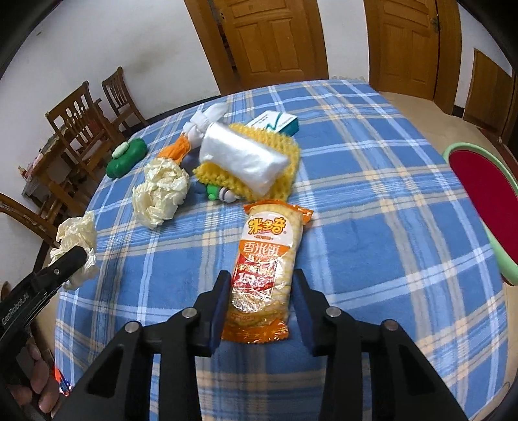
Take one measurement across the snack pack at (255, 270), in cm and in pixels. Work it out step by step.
Real span ≈ 3.5 cm
Edge pixels: (234, 267), (291, 277)
Span in pixels = √((291 − 234)² + (277 − 267)²) = 58 px
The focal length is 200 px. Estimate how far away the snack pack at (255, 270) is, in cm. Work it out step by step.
Distance from the camera = focal length × real span / span in pixels = 200 × 3.5 / 58 = 12.1 cm
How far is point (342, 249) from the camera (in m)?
0.13
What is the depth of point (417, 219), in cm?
12.6
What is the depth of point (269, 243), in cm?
12.1
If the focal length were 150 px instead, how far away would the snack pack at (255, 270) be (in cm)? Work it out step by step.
Distance from the camera = focal length × real span / span in pixels = 150 × 3.5 / 58 = 9.1 cm
